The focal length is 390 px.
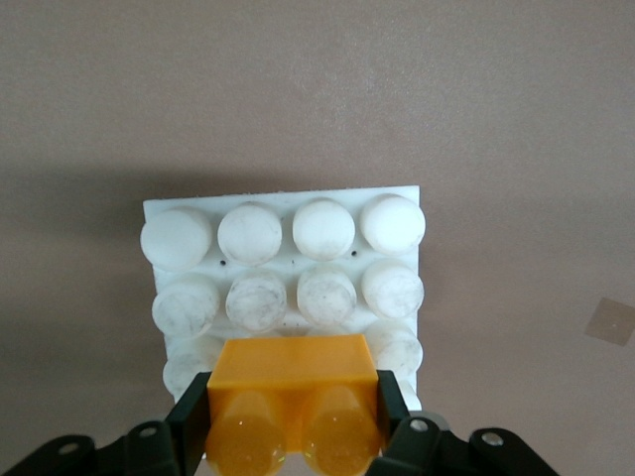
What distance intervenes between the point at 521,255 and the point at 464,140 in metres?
0.070

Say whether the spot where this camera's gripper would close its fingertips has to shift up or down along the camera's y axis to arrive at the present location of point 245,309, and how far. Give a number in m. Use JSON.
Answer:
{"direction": "up", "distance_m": 0.032}

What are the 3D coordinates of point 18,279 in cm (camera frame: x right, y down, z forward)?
(-14.4, 1.8, 18.1)

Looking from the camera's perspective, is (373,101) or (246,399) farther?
(373,101)

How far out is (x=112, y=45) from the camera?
0.531 ft

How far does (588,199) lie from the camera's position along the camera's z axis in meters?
0.200

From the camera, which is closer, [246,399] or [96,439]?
[246,399]

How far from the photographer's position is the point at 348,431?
0.123m

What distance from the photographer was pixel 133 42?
162mm

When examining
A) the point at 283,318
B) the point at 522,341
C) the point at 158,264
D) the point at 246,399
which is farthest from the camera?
the point at 522,341

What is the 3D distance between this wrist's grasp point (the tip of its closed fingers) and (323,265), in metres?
0.056

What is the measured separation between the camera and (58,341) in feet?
0.624

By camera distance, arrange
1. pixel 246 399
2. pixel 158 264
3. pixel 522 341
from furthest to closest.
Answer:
1. pixel 522 341
2. pixel 158 264
3. pixel 246 399

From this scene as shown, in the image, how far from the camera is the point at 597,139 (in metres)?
0.193

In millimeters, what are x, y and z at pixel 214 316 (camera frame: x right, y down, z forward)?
(-48, 34, 176)

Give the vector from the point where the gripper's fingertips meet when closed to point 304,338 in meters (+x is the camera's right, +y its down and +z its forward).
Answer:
(0.003, -0.020, 0.003)

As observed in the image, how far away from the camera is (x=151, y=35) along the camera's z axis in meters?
0.162

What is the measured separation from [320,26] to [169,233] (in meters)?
0.112

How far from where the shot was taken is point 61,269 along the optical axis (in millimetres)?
182

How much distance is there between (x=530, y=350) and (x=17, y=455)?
11.22 inches

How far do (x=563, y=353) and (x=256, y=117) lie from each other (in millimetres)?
214

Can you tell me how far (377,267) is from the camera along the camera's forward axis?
0.183 meters

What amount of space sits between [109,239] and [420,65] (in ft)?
0.545

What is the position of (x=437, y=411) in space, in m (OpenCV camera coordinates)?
(0.068, 0.098, 0.222)

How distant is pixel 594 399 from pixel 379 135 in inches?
8.15

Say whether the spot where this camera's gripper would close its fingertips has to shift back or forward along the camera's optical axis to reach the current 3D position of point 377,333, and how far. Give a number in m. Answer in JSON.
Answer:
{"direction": "forward", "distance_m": 0.023}
